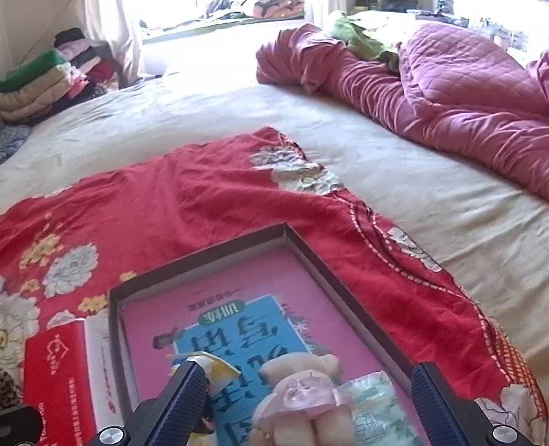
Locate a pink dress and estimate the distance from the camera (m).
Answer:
(302, 406), 0.182 m

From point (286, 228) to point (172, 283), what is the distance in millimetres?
148

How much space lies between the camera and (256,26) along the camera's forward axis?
263.1 cm

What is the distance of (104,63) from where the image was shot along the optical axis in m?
2.072

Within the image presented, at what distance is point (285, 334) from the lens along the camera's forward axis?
1.015 ft

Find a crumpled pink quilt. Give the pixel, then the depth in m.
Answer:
[512, 119], 0.553 m

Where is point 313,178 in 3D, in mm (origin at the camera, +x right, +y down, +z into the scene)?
(62, -74, 559)

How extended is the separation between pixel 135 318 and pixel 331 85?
800 mm

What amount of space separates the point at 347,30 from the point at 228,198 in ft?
2.739

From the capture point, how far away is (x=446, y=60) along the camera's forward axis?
73.2 centimetres

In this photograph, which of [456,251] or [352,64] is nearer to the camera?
[456,251]

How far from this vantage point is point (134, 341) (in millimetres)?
318

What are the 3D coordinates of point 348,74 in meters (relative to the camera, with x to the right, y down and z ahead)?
(0.185, -0.403, 0.838)

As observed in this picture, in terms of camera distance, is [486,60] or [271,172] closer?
[271,172]

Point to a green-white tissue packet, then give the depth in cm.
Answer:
(382, 423), 20.1 cm

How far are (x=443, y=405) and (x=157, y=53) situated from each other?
9.830ft

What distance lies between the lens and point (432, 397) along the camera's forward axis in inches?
3.40

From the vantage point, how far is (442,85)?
644mm

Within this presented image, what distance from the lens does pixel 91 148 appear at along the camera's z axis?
0.882m
